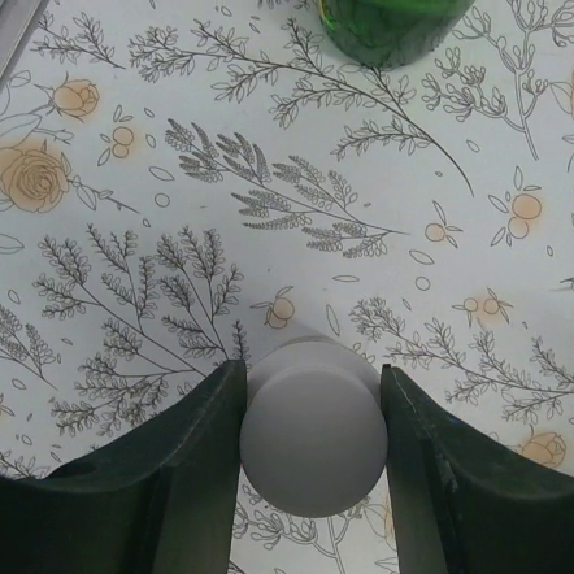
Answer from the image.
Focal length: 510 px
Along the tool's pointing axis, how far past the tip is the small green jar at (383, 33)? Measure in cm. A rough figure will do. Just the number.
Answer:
13
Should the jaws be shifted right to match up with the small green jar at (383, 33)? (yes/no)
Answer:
yes
